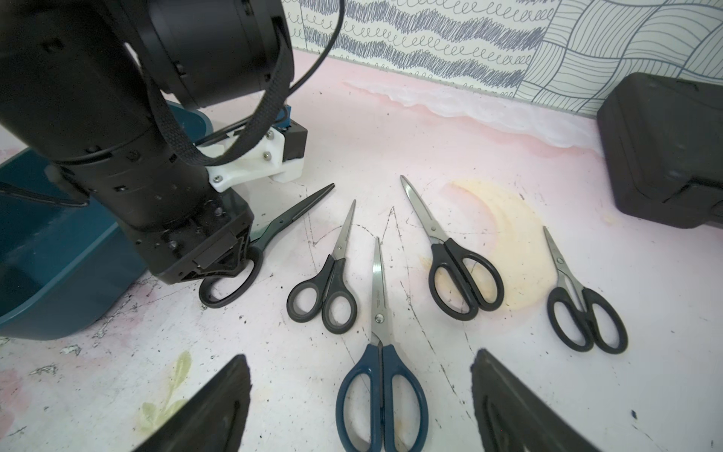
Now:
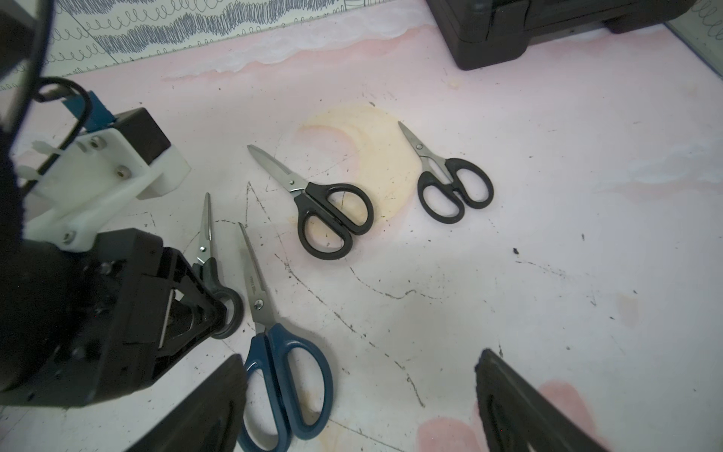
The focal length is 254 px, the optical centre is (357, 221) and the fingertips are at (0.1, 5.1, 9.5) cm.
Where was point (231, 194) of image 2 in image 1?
[375, 209]
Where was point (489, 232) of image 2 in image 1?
[610, 380]
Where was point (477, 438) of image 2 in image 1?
out of view
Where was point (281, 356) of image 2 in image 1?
[390, 375]
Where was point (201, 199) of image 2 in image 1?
[349, 201]
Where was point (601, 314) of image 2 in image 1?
out of view
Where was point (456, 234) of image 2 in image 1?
[576, 362]
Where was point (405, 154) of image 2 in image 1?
[543, 260]
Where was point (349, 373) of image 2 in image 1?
[441, 427]
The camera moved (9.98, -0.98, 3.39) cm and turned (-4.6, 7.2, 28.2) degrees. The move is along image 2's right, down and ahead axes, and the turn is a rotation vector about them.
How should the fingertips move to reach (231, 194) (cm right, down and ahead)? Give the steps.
In image 1: (375, 209)
Lens distortion: small
Without the rotation = (375, 209) rotated by (4.6, -7.2, -28.2) degrees = (331, 190)
Parallax in x = 331 - 231 = 100 px
Pixels from centre = 331 - 357 = -26 px
Depth = (focal length * move right - pixels from centre * move ahead) / parallax = (254 * 9.98 - (-26) * 3.39) / 100 = (2534.92 - (-88.14)) / 100 = 2623.06 / 100 = 26.2 cm
Right of the camera: about -13.1 cm
Down from the camera: about -2.6 cm
Offset = (right, down, depth) - fingertips = (-13.1, -2.6, 26.2) - (0.1, 5.1, 9.5) = (-13.2, -7.7, 16.7) cm
Between the fingers? no
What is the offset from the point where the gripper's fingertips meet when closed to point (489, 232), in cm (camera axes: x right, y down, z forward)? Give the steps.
In image 1: (610, 380)
Lens distortion: small
Without the rotation = (610, 380) rotated by (4.6, -7.2, -28.2) degrees = (582, 227)
Parallax in x = 582 - 489 = 93 px
Pixels from centre = 582 - 357 = 225 px
Depth = (focal length * move right - pixels from centre * move ahead) / parallax = (254 * 9.98 - 225 * 3.39) / 93 = (2534.92 - 762.75) / 93 = 1772.17 / 93 = 19.1 cm
Right of the camera = (x - centre x) * depth / focal length = (489 - 357) * 19.1 / 254 = 9.9 cm
Down from the camera = (y - centre y) * depth / focal length = (232 - 221) * 19.1 / 254 = 0.8 cm
Offset = (right, down, depth) - fingertips = (9.9, 0.8, 19.1) - (0.1, 5.1, 9.5) = (9.8, -4.3, 9.6) cm
Between the fingers? no
